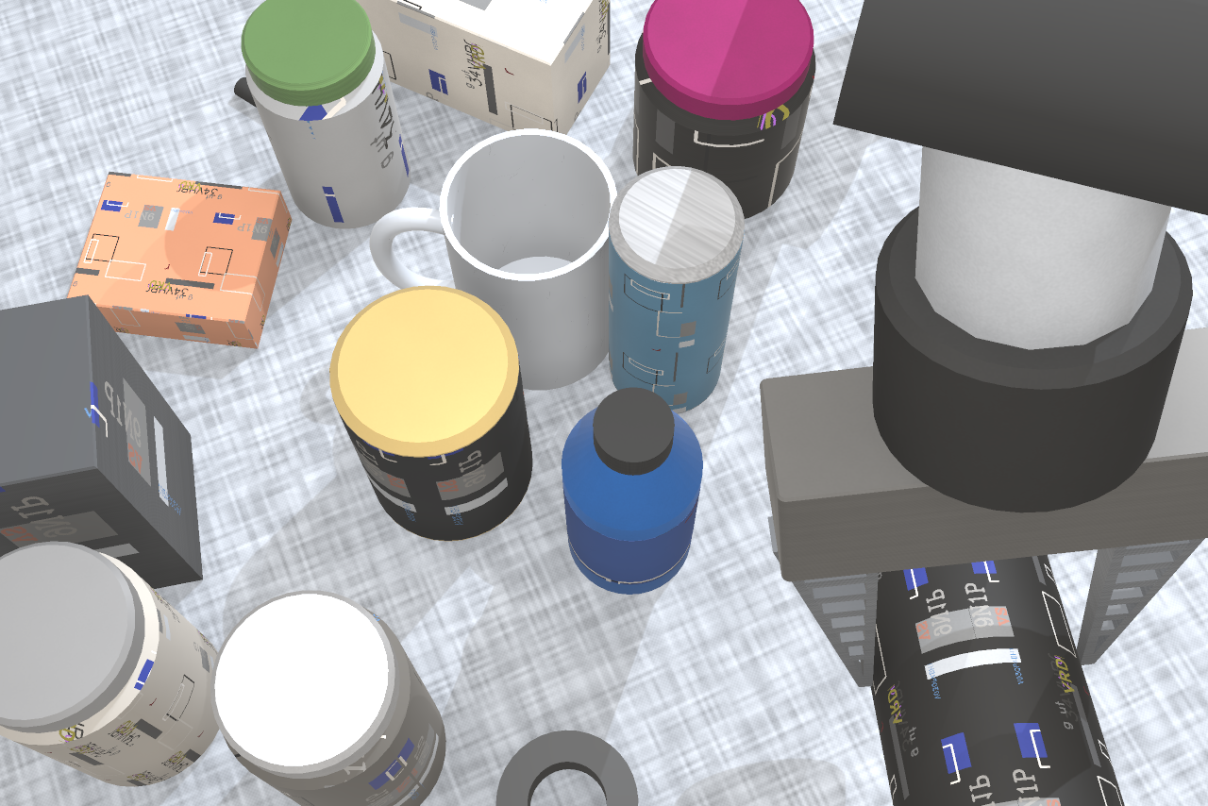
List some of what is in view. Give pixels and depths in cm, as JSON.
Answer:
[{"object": "jar", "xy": [327, 109], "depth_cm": 58.8}]

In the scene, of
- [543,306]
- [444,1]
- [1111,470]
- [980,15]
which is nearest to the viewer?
[980,15]

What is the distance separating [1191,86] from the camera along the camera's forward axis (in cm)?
22.6

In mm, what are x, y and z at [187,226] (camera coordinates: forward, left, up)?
(647, 199, 85)

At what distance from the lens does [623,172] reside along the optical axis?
691 mm

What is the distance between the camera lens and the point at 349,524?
614 millimetres

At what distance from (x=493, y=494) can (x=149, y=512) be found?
13.8 centimetres

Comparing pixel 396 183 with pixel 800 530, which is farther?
pixel 396 183

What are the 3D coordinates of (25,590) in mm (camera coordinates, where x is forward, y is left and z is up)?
(475, 203, -66)

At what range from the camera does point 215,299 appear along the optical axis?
24.81 inches

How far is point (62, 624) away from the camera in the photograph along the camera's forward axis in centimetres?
47.0

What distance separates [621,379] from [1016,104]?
38.9 cm

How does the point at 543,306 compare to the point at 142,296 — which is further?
the point at 142,296

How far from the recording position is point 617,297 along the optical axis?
0.554 m

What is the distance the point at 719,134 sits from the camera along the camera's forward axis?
0.604m

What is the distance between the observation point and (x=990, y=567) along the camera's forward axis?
1.418 feet

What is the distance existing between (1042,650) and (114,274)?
0.448 m

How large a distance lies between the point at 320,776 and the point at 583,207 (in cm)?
28.1
